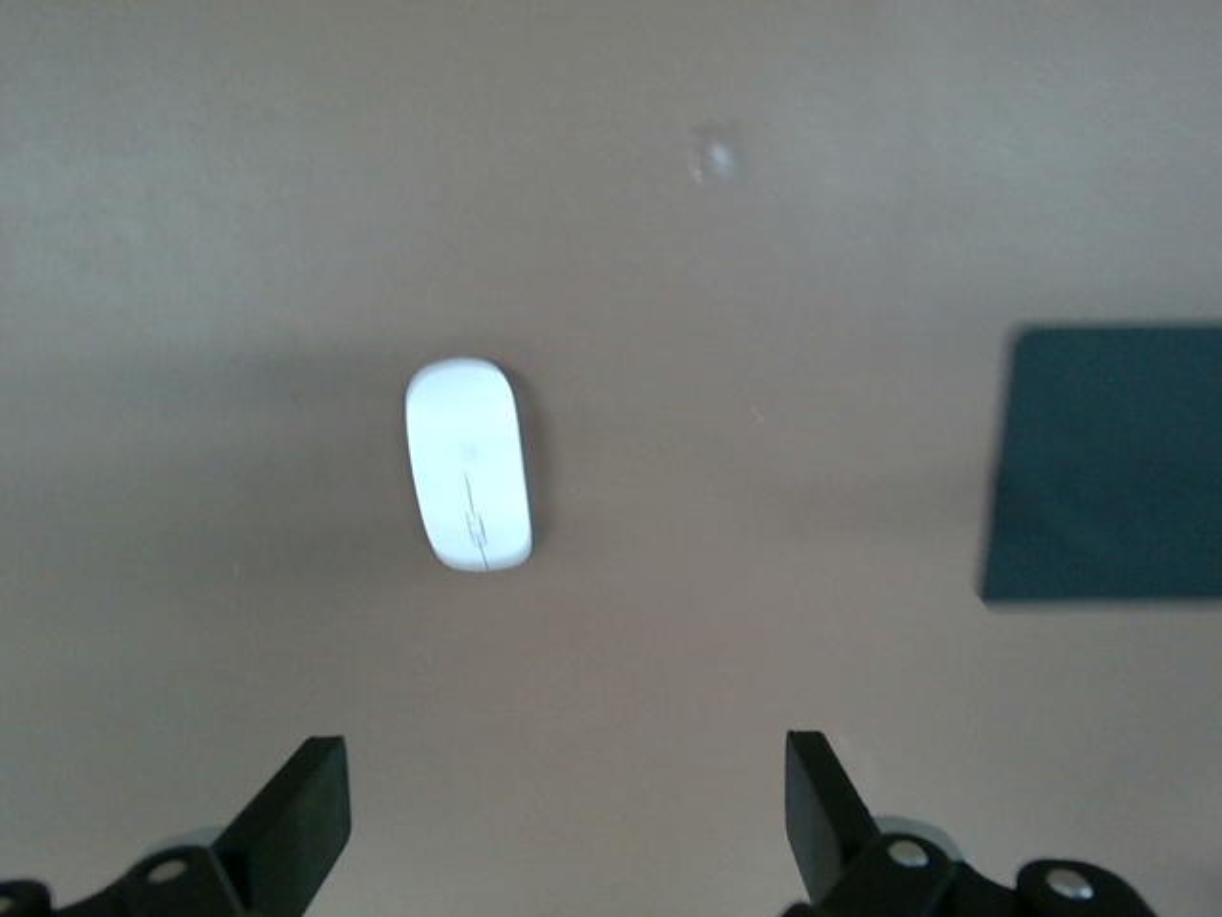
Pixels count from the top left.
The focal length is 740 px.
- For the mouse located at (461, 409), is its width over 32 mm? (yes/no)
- yes
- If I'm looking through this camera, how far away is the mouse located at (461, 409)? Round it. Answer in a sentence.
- The range from the camera to the mouse located at (461, 409) is 38 cm.
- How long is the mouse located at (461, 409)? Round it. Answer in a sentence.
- The length of the mouse located at (461, 409) is about 12 cm.
